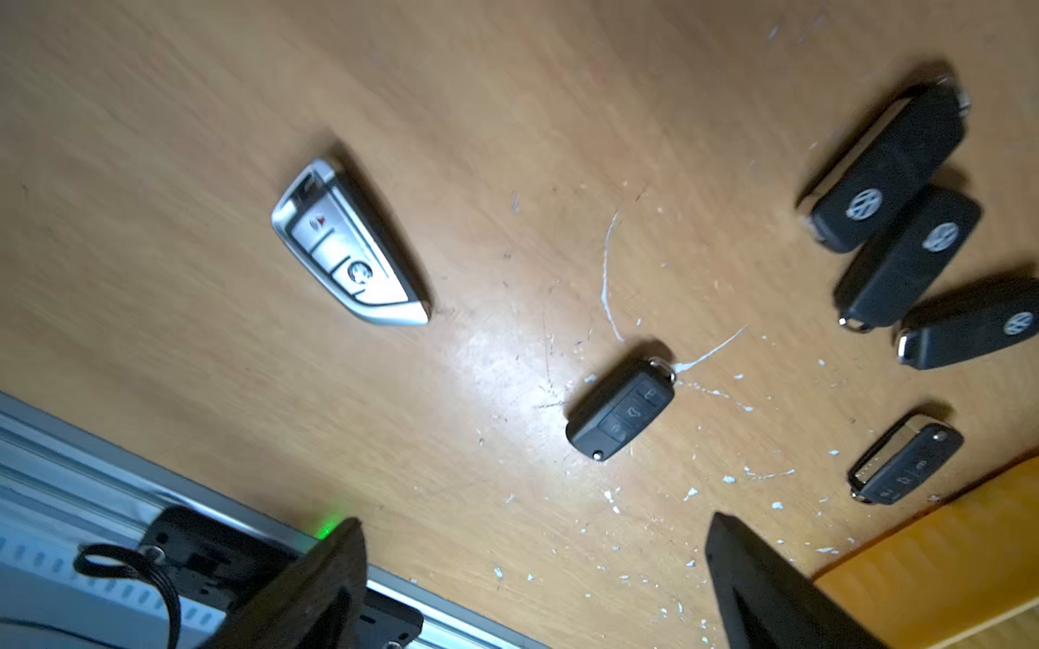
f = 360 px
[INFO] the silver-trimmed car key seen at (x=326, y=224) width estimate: 3.9 centimetres
